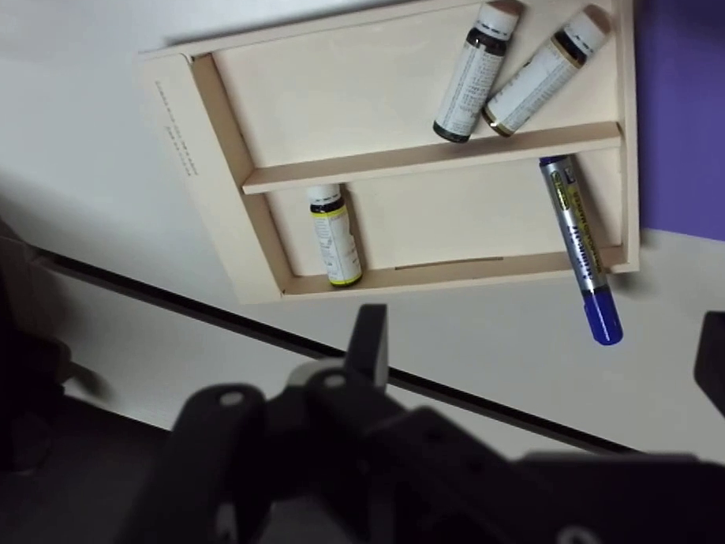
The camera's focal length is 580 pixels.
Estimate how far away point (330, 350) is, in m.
0.480
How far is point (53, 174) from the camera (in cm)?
42.7
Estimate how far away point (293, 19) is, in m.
0.345
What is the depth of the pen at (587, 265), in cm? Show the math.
True span ≈ 12.3 cm
Edge pixels: (555, 156), (611, 345)
Apparent span = √((611 - 555)² + (345 - 156)²) = 197 px
Depth = focal length × true span / apparent span = 580 × 12.3 / 197 = 36.2 cm
